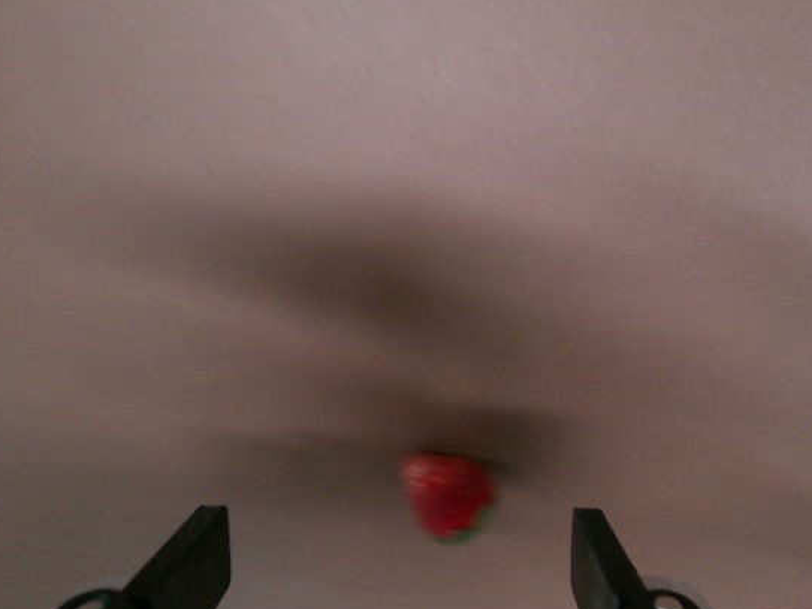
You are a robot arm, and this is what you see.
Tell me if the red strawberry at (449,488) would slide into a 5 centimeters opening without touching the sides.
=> yes
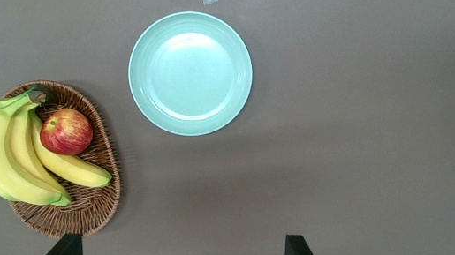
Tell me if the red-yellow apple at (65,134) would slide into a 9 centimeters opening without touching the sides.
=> yes
